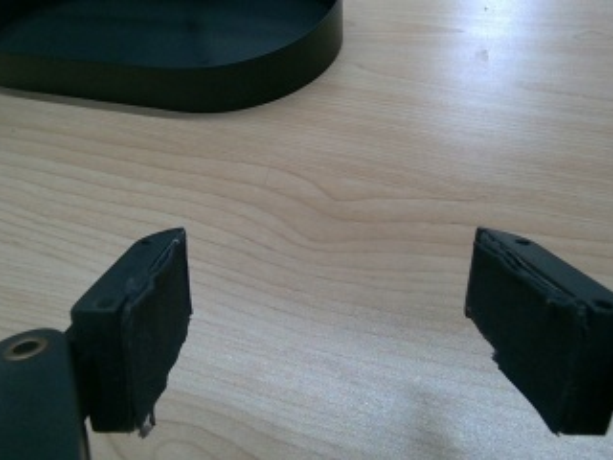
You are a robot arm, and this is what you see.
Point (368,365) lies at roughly 5.8 inches from the camera.
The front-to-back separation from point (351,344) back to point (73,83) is 4.2 inches.
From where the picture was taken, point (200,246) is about 7.3 inches away.
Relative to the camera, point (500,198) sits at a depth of 7.4 inches.
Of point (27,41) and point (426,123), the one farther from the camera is point (27,41).
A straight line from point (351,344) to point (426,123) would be 5.0 inches long.
